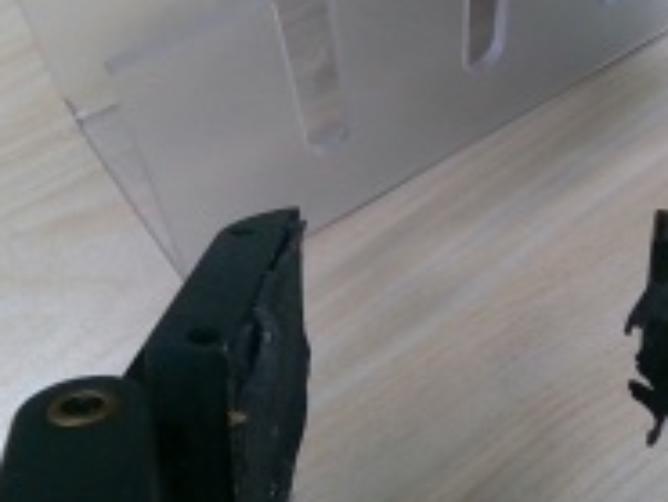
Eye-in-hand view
Query: How far away from the viewer does the spot at pixel (510, 222) sit? Use a full sentence.
Result: The spot at pixel (510, 222) is at a depth of 18.2 centimeters.
Query: Which is the more faraway one, the spot at pixel (615, 413) or the spot at pixel (658, 334)? Use a full sentence.
Result: In this photo, of the spot at pixel (615, 413) and the spot at pixel (658, 334), the more distant one is the spot at pixel (615, 413).
Query: Can you tell me which is farther away, the spot at pixel (1, 167) or the spot at pixel (420, 391)? Use a full sentence.
Result: Measured from the camera, the farther of the spot at pixel (1, 167) and the spot at pixel (420, 391) is the spot at pixel (1, 167).
Query: the depth at the spot at pixel (554, 449)? Use a full sentence.
Result: Looking through the camera, the spot at pixel (554, 449) is about 15.1 centimeters away.
Query: Can you tell how far the spot at pixel (521, 261) is from the camera? Use a full sentence.
Result: The spot at pixel (521, 261) sits 17.6 centimeters from the camera.
